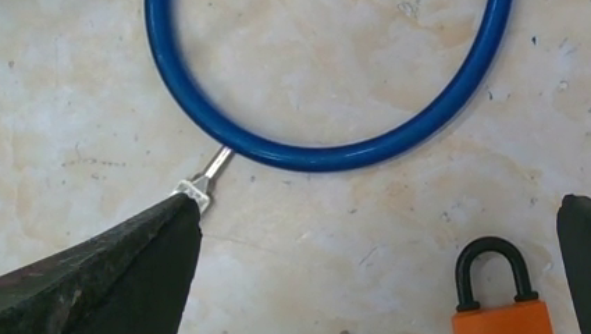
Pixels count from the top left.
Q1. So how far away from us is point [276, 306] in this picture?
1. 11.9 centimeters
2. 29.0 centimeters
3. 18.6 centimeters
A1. 2

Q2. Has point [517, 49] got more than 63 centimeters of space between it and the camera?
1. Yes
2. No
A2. 2

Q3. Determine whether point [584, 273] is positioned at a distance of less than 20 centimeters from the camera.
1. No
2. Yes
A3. 2

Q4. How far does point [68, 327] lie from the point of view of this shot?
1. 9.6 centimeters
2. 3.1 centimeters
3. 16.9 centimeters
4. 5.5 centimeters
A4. 1

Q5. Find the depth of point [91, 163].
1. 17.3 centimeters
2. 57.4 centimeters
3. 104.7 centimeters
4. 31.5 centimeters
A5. 4

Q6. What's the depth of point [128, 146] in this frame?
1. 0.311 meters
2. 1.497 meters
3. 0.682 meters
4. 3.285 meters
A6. 1

